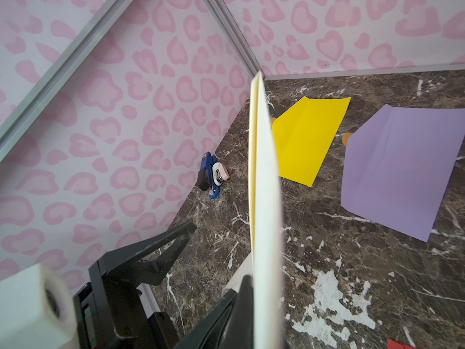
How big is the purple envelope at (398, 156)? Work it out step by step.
Physical size ≈ 21.8 cm
Edges: (376, 222), (416, 108)
Size in the image = sqrt((416 - 376)^2 + (222 - 108)^2) = 121 px
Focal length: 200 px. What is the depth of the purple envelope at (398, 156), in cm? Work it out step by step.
Distance from the camera = focal length * physical size / size in the image = 200 * 21.8 / 121 = 36.0 cm
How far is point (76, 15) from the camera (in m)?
0.408
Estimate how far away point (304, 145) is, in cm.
46.5
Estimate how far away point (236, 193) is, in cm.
52.1
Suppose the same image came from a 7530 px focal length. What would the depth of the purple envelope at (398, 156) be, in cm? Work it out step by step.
Distance from the camera = focal length * physical size / size in the image = 7530 * 21.8 / 121 = 1356.6 cm
